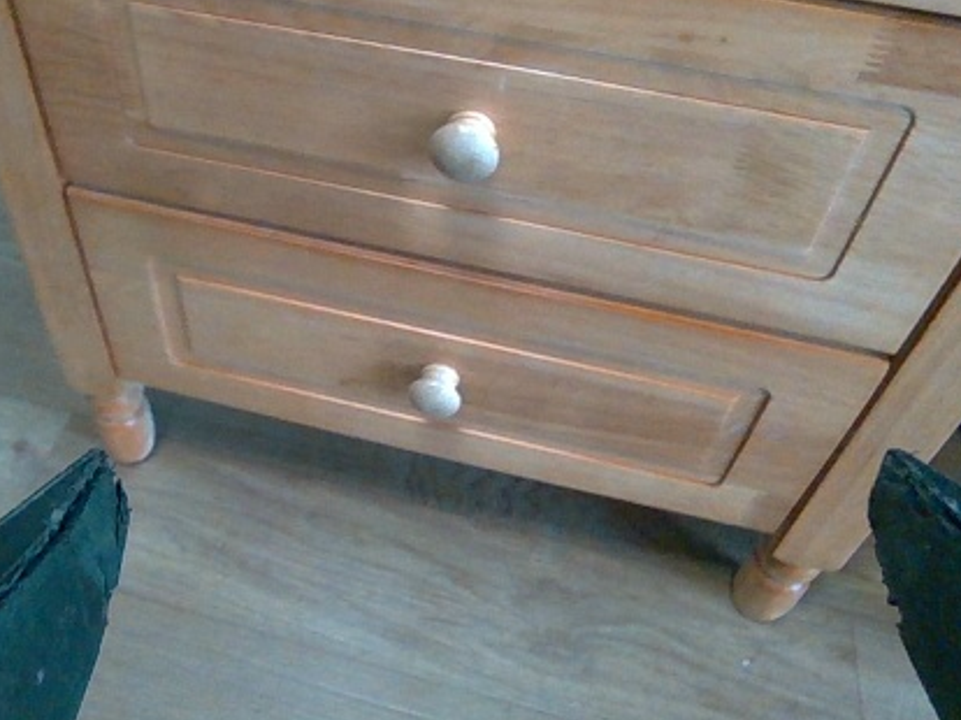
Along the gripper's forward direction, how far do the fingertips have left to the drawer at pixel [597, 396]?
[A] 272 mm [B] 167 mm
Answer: A
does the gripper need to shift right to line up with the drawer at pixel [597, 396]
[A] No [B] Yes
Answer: B
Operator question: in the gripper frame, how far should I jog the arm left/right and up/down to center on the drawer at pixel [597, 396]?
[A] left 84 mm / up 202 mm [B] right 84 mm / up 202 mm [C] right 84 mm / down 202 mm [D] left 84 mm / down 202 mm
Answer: C
